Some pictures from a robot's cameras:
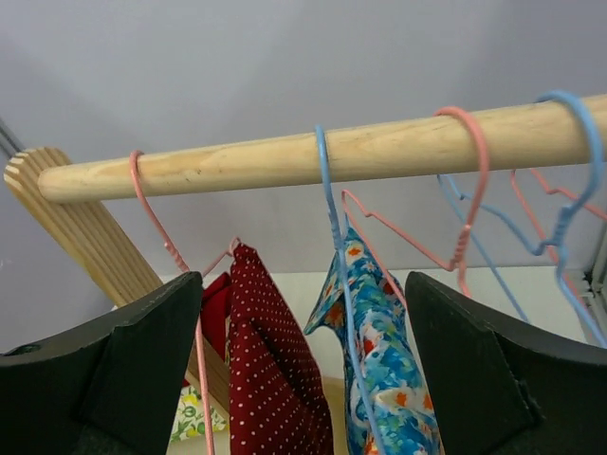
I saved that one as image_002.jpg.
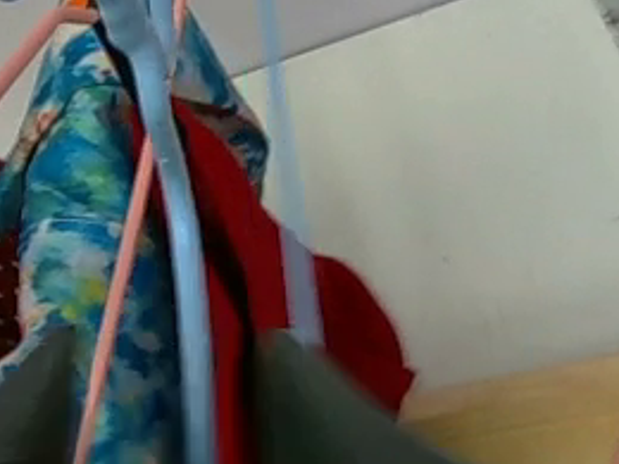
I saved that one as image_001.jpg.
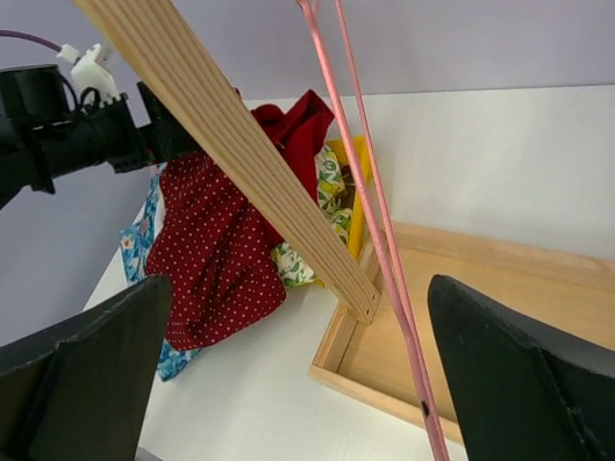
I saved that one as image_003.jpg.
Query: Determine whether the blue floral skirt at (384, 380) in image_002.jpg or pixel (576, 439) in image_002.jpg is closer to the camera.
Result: Pixel (576, 439) in image_002.jpg, I think.
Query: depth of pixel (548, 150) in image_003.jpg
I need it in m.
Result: 0.646 meters or so.
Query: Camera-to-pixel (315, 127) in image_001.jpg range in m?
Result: Pixel (315, 127) in image_001.jpg sits about 0.712 meters away.
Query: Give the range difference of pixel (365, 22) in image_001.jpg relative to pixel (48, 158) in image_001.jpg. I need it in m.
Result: Looks like 0.450 meters.
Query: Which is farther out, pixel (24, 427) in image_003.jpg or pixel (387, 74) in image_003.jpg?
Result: The more distant is pixel (387, 74) in image_003.jpg.
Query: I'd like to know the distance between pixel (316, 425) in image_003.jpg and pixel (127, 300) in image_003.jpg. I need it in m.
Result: Estimated: 0.528 meters.
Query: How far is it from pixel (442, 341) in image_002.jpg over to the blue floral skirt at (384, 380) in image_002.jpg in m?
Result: Best guess: 0.243 meters.
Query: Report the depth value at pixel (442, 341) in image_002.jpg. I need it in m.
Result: I'd say 0.110 meters.
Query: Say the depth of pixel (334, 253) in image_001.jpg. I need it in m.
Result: I'd estimate 0.655 meters.
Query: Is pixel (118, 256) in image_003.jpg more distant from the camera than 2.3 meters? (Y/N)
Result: N.
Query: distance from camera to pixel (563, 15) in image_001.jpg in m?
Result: Approximately 0.708 meters.
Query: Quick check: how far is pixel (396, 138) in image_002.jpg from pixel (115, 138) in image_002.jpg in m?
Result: Looks like 0.752 meters.
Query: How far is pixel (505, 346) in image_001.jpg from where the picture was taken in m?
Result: Roughly 0.595 meters.
